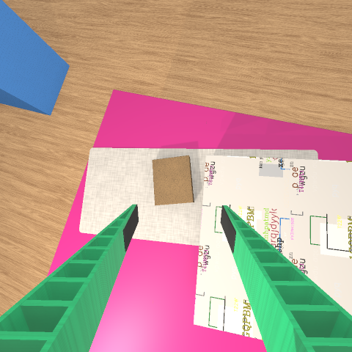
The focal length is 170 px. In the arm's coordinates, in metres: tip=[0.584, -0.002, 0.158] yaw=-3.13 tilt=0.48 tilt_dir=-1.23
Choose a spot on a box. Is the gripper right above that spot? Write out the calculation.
Box: at (173, 181)
Spot straight below the gripper: (197, 206)
Error right in the image: about -0.049 m
Error up in the image: about 0.053 m
Image right, in the arm's axes = (cos(yaw), sin(yaw)) = (cos(-3.13), sin(-3.13)) = (-1.000, -0.012)
Image up, in the arm's axes = (-sin(yaw), cos(yaw)) = (0.012, -1.000)
Move = error right * image right + error up * image up = -0.049 * (-1.000, -0.012) + 0.053 * (0.012, -1.000) = (0.050, -0.052) m
New position = tip + move = (0.584, -0.002) + (0.050, -0.052) = (0.634, -0.054) m
Distance to move = sqrt(0.050^2 + (-0.052)^2) = 0.072 m
Lined up (within 0.02 m)? 0.072 >= 0.02, so no
